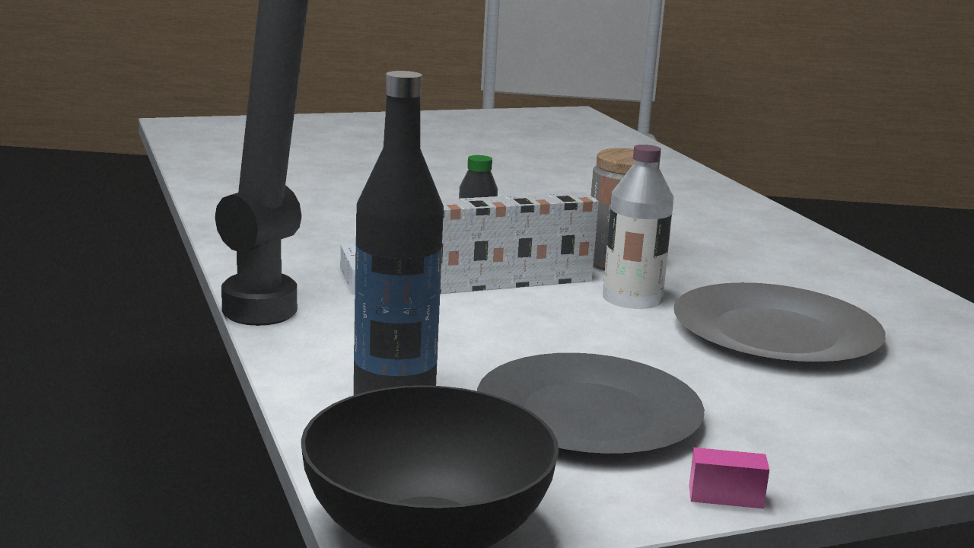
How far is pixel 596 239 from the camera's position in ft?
4.831

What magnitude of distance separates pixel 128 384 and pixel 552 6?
129.0 centimetres

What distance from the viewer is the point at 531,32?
287.1cm

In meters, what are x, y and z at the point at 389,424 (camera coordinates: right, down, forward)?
(-0.078, 0.121, 0.970)

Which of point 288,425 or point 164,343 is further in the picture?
point 164,343

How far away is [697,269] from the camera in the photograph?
1505mm

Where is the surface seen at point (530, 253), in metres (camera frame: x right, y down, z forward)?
(0.051, -0.023, 1.399)

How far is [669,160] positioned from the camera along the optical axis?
2019 millimetres

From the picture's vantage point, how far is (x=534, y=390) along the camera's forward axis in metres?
1.140

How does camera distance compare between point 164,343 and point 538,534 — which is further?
point 164,343

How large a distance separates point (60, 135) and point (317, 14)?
1.027 metres

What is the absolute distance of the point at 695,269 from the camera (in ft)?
4.938

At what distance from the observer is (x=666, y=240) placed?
4.439ft

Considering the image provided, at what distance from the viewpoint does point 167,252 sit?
3.316 meters

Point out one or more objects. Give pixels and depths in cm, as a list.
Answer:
- bottle [398, 253]: 103.0 cm
- box [517, 241]: 138.8 cm

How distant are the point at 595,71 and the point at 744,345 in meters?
1.722

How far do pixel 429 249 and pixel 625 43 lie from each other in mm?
1938

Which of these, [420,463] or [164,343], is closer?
[420,463]
